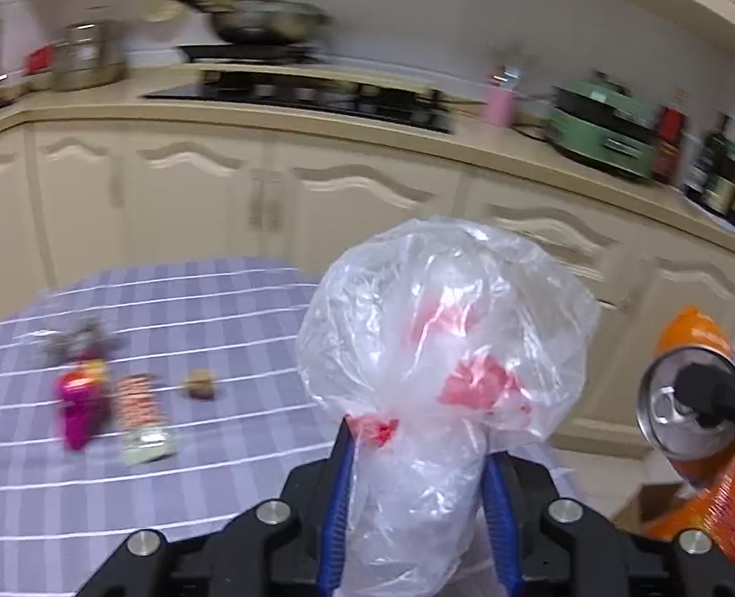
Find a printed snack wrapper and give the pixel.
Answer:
(142, 420)

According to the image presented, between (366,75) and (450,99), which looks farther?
(450,99)

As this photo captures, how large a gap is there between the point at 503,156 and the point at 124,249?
963 mm

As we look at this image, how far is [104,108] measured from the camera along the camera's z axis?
2.794 feet

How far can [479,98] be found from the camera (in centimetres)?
121.3

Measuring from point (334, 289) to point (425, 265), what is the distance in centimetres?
2.6

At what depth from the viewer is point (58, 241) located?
42.48 inches

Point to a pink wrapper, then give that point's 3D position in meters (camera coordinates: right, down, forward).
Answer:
[82, 406], at (-0.194, 0.068, 0.243)

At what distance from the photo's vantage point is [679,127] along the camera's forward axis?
0.91 meters

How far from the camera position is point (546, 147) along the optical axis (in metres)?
0.97

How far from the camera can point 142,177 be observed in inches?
36.64

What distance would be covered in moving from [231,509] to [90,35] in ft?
5.12

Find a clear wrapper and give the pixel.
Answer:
[71, 338]

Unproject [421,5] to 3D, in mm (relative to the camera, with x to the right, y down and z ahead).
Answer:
(136, -887, 1100)

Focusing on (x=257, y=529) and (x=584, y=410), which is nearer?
(x=257, y=529)

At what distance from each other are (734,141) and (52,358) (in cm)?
137.4

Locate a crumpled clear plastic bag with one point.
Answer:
[448,356]

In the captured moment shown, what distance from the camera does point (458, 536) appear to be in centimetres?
9.4

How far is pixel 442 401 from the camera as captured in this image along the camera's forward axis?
97 millimetres

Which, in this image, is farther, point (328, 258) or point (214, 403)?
point (328, 258)

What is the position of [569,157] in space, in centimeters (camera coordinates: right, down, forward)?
(45.7, -33.3, 89.8)
